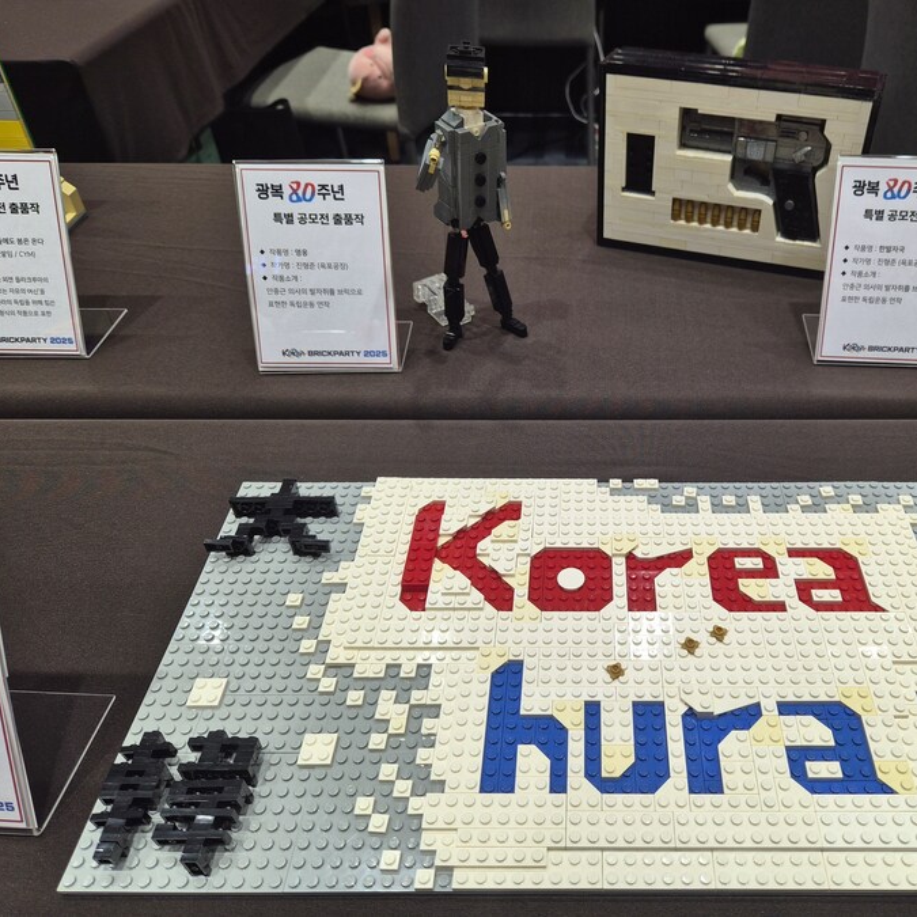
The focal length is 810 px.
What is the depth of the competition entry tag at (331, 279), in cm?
62.1
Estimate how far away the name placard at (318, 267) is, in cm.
62.1
